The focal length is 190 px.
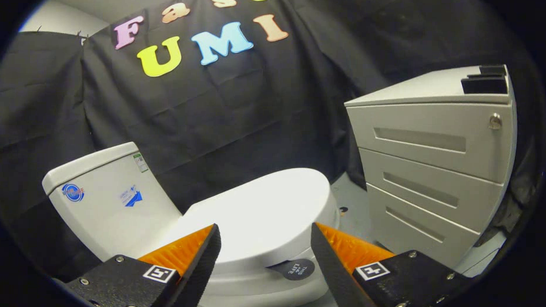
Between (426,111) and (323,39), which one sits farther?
(323,39)

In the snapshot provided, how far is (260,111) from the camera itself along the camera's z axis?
1.096m

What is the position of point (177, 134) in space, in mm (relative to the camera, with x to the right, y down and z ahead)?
(-545, -124, 1004)

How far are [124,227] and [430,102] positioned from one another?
68.0 cm

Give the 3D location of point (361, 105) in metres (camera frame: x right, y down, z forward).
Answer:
(0.207, -0.125, 0.402)

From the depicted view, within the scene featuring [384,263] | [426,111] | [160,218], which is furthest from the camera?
[160,218]

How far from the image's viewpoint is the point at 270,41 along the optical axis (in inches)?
41.14

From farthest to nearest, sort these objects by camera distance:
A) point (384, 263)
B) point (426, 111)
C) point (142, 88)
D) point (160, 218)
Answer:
1. point (142, 88)
2. point (160, 218)
3. point (426, 111)
4. point (384, 263)

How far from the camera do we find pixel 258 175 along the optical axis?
1.147m

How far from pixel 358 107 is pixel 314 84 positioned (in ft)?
2.728

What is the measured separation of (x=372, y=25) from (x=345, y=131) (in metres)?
0.782

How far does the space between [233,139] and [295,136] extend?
0.379 m

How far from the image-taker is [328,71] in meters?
1.082

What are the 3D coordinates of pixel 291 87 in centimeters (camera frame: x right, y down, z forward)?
(11.3, -46.6, 111.4)

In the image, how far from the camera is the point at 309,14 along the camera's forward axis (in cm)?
92.2

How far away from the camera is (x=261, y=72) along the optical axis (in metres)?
1.075

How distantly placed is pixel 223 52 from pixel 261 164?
82.4 cm

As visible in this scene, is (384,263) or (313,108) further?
(313,108)

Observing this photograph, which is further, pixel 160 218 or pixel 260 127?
pixel 260 127

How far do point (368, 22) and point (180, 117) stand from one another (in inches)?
47.98

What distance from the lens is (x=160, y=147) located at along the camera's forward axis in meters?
0.988

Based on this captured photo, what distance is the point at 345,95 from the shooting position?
113.3 cm

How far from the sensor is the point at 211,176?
3.543 ft
